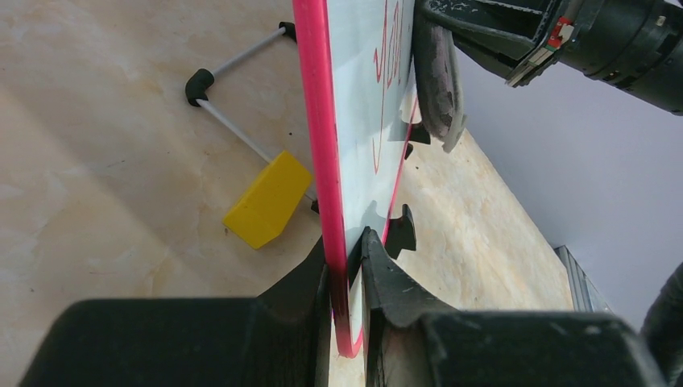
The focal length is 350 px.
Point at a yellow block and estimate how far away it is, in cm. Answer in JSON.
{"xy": [257, 218], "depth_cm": 18.1}
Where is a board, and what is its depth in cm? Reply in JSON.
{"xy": [354, 32], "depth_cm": 9.4}
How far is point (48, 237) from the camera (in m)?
0.129
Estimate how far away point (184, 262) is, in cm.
16.0
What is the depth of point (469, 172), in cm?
49.0
